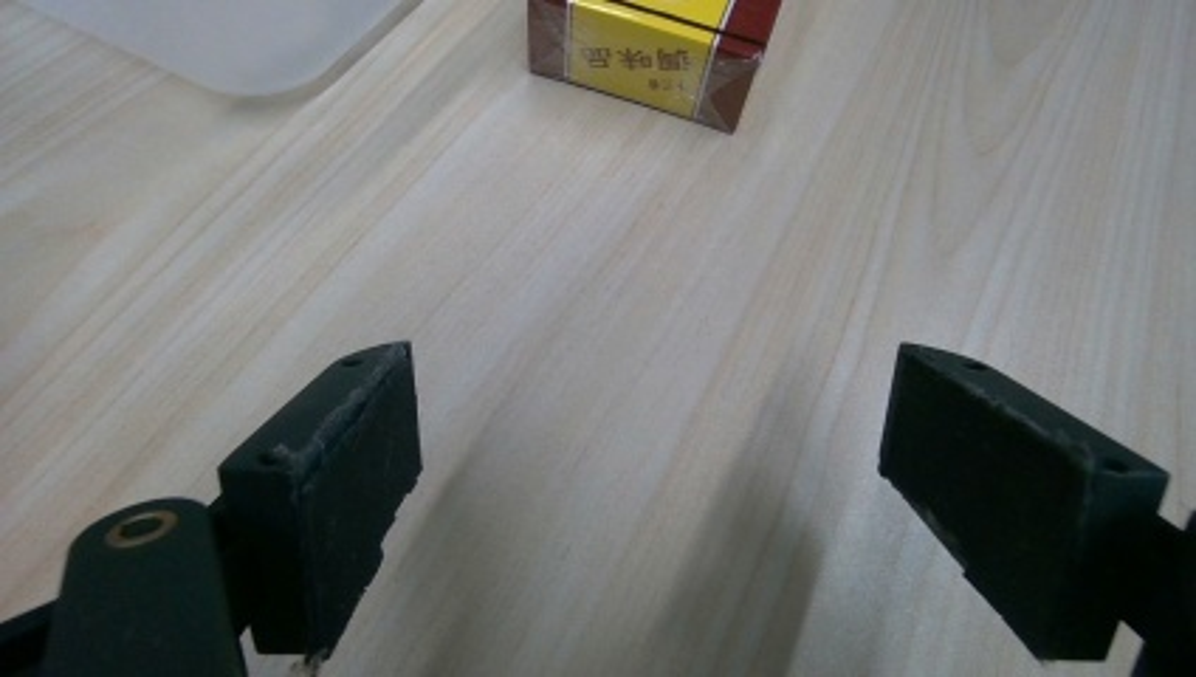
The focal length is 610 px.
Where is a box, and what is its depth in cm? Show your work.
Location: (667, 52)
Edges: (531, 66), (757, 66)
Apparent size = 757 - 531 = 226 px
Real size ≈ 6.0 cm
Distance from the camera = focal length * real size / apparent size = 610 * 6.0 / 226 = 16.2 cm
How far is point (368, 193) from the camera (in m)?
0.15
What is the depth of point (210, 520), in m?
0.06
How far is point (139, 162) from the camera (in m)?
0.14
